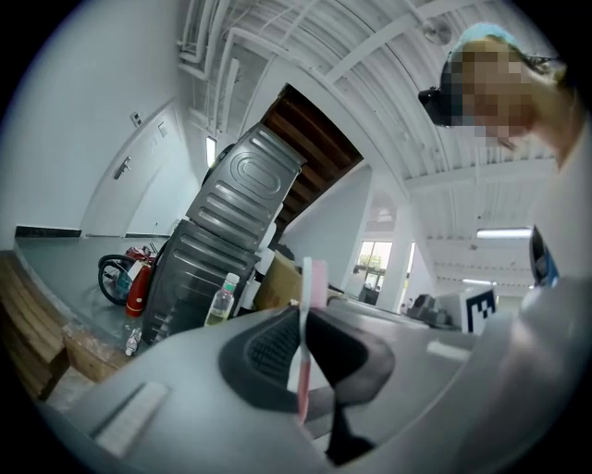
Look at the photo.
(1) Along the viewing direction, how far away is the grey cabinet located at 222,242 in metres? Roughly is fine. Tell me briefly.
Solution: Close to 0.8m.
(2) Work out how far the spot at pixel 270,282 is from the camera's viewpoint. In metres, please. Roughly is fine. Tell me briefly.
Solution: Around 1.0m.
(3) The spot at pixel 211,246 is how far from the camera in metres? Roughly is fine. Tell me briefly.
Solution: Its depth is about 0.7m.
(4) Estimate the camera's range to the spot at pixel 178,315. In metres, please. Roughly is fine. Tell me briefly.
Solution: The spot at pixel 178,315 sits about 0.6m away.
(5) Measure how much further back the spot at pixel 210,154 is relative to the spot at pixel 306,246. In metres, please. Roughly is fine. Tell me briefly.
Solution: My estimate is 0.4m.
